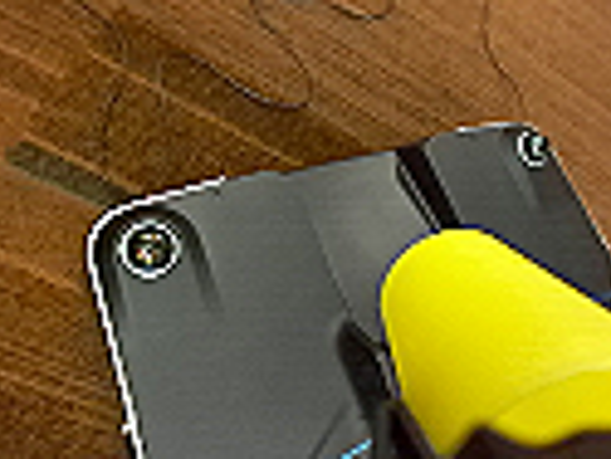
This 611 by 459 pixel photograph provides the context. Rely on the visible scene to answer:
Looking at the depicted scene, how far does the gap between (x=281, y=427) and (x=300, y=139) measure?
0.56m

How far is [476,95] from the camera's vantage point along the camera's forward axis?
3.378 ft

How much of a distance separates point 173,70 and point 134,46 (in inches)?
2.88

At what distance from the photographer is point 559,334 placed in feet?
0.37

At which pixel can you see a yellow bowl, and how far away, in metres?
(525, 349), 0.113 metres

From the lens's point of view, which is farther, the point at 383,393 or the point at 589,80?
the point at 589,80

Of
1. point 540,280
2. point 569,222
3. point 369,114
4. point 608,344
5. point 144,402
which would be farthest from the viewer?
point 369,114

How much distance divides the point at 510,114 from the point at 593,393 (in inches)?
42.40

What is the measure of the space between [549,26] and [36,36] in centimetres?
120.9

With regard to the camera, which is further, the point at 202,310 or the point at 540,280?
the point at 202,310

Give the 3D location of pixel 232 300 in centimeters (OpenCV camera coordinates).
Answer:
(-7.3, 7.1, 45.1)

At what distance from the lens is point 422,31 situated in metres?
1.02

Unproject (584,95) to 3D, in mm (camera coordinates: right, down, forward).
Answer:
(764, -370, 1160)

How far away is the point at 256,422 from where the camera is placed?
416 millimetres

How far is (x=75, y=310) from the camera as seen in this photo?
26.06 inches

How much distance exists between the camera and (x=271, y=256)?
473 mm

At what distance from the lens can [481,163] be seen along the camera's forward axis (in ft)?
2.01

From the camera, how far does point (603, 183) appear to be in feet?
3.62
